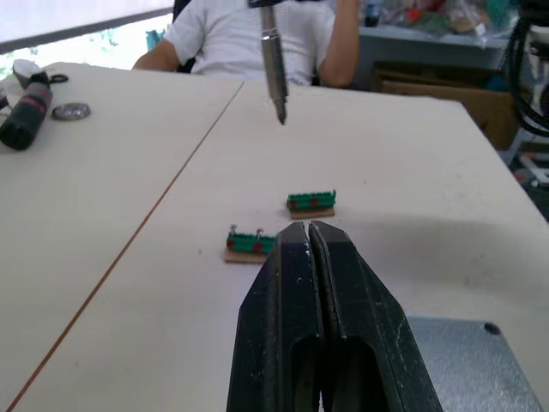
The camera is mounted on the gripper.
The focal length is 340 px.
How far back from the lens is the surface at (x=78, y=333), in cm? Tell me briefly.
Estimated at 21.9cm.
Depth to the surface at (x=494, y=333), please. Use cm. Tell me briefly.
I'd say 18.3cm.
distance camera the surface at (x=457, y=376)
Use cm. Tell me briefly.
16.2cm, roughly.
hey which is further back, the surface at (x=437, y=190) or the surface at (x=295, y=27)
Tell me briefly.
The surface at (x=295, y=27) lies farther out.
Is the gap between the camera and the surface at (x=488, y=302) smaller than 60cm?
yes
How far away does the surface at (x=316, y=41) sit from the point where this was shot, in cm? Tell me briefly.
Estimated at 92.6cm.
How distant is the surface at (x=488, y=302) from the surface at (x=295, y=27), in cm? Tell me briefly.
approx 86.5cm
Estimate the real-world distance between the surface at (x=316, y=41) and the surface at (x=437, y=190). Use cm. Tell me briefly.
I'd say 70.3cm.
